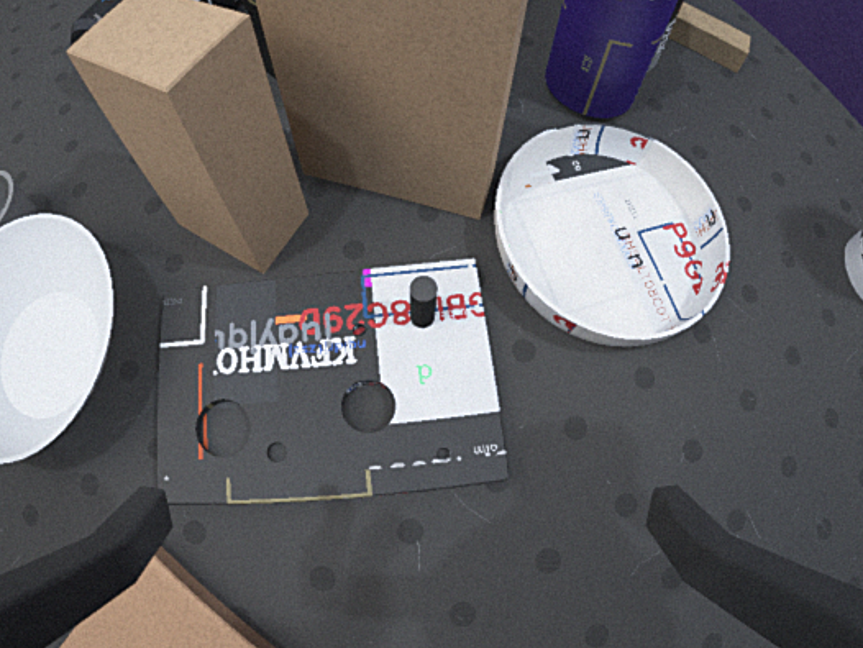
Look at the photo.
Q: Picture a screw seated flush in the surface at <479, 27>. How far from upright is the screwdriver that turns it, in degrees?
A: 90°
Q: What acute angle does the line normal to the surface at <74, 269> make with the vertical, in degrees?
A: 51°
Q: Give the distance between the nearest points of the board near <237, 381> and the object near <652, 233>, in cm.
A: 1.1 centimeters
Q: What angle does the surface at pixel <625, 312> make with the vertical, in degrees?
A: 90°
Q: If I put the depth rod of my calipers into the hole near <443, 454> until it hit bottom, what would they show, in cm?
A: 0.3 centimeters
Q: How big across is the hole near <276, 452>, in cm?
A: 0.8 centimeters
